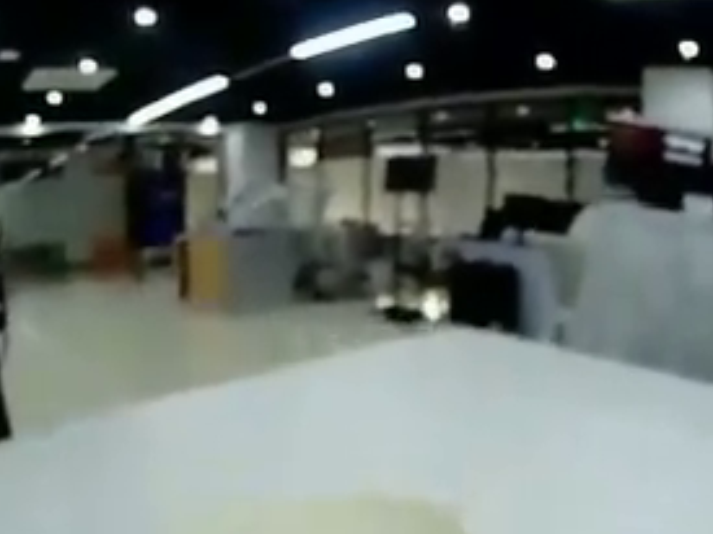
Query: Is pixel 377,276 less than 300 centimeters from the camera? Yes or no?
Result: No
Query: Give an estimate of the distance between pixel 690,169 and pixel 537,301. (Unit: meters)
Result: 1.761 meters
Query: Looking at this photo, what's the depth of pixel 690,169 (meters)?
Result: 2.424 meters
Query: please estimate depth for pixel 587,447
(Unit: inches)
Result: 19.4 inches
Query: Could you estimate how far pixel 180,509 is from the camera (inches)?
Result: 14.4 inches
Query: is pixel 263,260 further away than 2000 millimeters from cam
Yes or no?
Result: Yes
